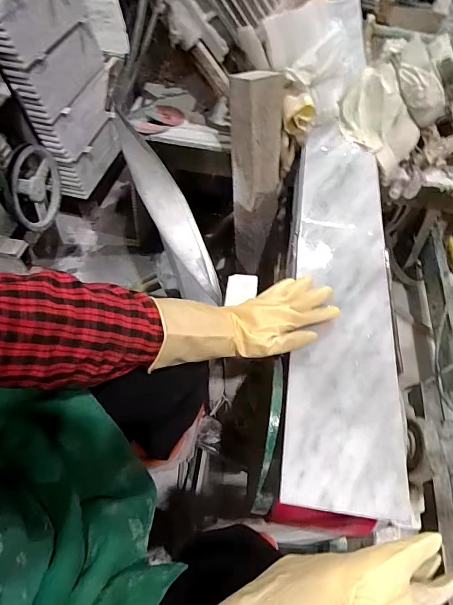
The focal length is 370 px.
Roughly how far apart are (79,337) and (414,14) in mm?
1972

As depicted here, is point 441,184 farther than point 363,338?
Yes

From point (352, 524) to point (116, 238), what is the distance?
1.354 m

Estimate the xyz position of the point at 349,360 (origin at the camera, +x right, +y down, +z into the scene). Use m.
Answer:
(0.173, 0.082, 0.510)

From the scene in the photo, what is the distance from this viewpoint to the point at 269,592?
306 mm

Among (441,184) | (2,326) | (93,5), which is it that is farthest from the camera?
(93,5)

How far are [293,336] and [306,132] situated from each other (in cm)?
49.6

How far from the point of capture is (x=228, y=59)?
78.0cm

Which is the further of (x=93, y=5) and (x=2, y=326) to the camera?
(x=93, y=5)

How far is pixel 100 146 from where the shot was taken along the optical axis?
1.386 metres

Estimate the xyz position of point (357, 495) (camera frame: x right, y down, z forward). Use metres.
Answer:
(0.151, 0.222, 0.414)

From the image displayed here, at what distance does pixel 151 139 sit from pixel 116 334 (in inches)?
25.84

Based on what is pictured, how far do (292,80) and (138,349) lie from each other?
639 millimetres

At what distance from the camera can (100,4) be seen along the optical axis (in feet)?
6.955

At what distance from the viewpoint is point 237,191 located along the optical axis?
86.9 centimetres

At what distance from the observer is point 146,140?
2.876ft

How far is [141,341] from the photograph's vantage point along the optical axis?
39.0 cm

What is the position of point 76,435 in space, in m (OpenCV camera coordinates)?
(-0.175, 0.156, 0.436)

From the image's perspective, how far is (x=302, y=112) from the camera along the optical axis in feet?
2.417

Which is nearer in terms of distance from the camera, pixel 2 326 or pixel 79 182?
pixel 2 326

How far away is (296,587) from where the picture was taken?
0.305 meters

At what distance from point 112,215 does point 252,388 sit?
1.083 m

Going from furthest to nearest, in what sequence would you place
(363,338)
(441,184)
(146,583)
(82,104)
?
(82,104)
(441,184)
(363,338)
(146,583)
